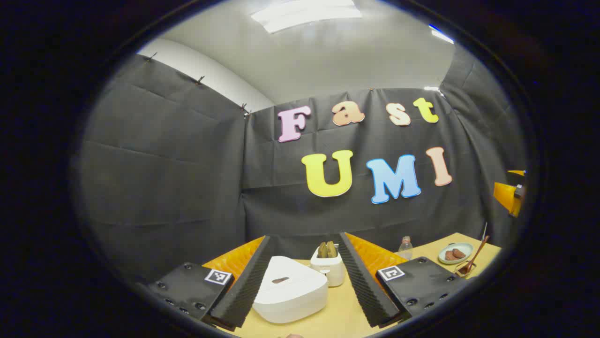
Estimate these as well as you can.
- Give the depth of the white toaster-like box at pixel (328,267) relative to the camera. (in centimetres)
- ~46.8 cm.
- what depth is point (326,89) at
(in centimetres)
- ~266.9 cm.
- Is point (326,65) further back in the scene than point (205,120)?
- Yes.
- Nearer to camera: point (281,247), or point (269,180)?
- Point (281,247).
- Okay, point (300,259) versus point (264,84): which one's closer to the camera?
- Point (300,259).
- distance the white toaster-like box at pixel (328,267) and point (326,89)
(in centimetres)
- ~325.1 cm.
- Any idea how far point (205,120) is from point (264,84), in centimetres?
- ~247.5 cm.
